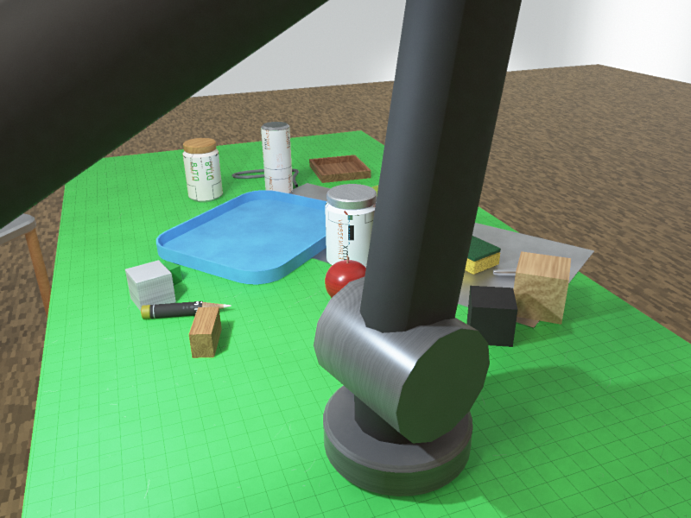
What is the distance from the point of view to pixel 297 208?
1.114 m

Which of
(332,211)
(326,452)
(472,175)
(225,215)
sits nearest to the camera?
(472,175)

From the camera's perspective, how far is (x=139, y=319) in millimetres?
787

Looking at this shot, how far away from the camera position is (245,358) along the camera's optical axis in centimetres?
70.8

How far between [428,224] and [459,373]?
133mm

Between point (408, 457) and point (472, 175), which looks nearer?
point (472, 175)

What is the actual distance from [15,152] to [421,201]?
27.4 centimetres

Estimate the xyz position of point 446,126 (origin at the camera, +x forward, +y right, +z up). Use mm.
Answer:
(430, 71, 93)

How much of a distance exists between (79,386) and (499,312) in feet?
1.556

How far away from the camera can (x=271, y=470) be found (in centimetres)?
55.3

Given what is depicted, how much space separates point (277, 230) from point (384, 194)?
0.575m

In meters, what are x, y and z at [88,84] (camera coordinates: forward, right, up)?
(0.269, -0.113, 0.077)

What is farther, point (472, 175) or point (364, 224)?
point (364, 224)

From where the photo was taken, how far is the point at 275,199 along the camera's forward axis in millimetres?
1152

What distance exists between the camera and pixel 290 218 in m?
1.070

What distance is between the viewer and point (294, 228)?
103.3 cm

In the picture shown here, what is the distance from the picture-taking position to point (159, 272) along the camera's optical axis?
0.804 meters

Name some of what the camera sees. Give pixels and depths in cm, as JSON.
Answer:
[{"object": "can", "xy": [277, 156], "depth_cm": 114.0}, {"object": "tray", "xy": [339, 168], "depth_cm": 132.3}, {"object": "block", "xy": [205, 332], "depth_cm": 69.8}, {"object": "jar", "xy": [349, 222], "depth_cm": 85.7}]
